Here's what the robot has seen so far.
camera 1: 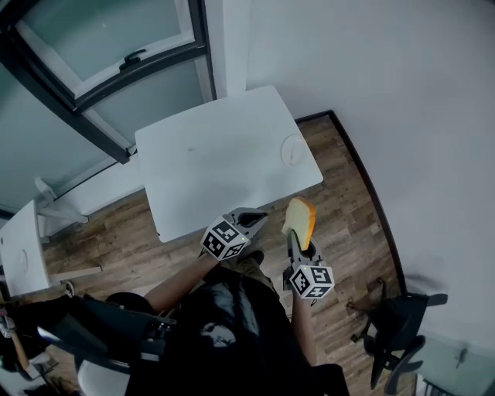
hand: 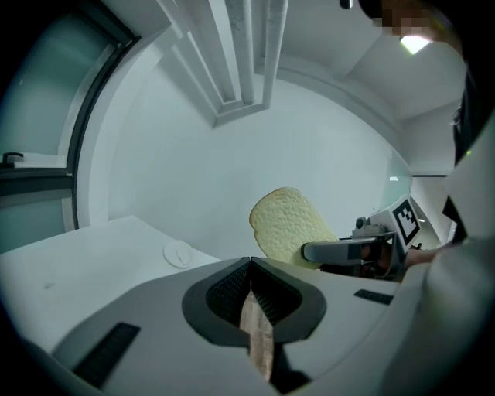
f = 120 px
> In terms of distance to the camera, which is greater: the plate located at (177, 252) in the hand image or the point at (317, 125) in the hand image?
The point at (317, 125) in the hand image.
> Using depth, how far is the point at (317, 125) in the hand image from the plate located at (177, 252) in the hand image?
1605 millimetres.
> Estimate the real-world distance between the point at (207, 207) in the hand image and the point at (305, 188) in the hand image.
1076 millimetres.
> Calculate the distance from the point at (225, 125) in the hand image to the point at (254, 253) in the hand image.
1493 millimetres.
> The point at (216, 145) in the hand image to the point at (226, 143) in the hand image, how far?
104 millimetres.
